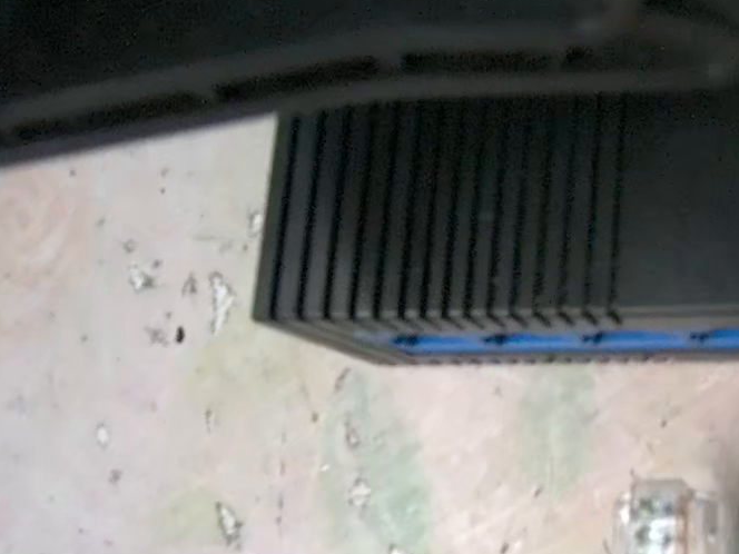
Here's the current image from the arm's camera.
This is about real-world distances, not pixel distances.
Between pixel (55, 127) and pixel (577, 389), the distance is 6.8 cm.
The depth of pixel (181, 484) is 15.3 cm.
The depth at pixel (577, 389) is 10.9 cm.
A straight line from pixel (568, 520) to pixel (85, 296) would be 11.3 cm long.
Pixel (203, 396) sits 15.5 cm from the camera.
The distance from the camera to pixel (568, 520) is 10.5 cm.
